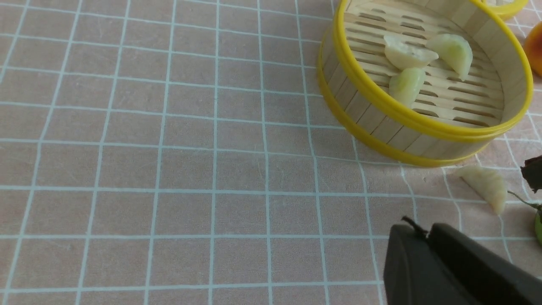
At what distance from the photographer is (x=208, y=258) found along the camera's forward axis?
314mm

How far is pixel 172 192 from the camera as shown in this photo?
33.4cm

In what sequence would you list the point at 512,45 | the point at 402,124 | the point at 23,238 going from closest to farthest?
the point at 23,238, the point at 402,124, the point at 512,45

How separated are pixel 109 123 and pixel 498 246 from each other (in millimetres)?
393

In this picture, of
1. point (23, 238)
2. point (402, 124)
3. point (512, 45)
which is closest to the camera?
point (23, 238)

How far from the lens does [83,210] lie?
311 mm

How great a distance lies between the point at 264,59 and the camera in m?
0.431

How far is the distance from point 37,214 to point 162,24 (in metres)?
0.235

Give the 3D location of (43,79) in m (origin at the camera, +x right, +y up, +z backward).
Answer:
(-0.215, 0.073, -0.358)

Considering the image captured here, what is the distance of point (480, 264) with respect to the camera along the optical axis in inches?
3.67

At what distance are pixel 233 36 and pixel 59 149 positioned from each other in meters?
0.218

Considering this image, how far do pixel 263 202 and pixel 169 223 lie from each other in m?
0.083

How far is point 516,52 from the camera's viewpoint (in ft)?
1.382

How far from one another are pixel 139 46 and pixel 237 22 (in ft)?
0.380

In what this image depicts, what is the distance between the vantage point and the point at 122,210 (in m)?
0.317

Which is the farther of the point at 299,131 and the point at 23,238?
the point at 299,131

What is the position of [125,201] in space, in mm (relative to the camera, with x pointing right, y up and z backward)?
(-125, -37, -322)

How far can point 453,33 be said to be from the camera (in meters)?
0.468

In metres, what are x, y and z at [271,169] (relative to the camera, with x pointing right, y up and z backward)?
(-0.003, -0.011, -0.366)

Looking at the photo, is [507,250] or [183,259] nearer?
[183,259]

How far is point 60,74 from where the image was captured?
36.5 cm

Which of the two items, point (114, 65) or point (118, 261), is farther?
point (114, 65)

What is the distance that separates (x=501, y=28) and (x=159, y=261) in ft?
1.438
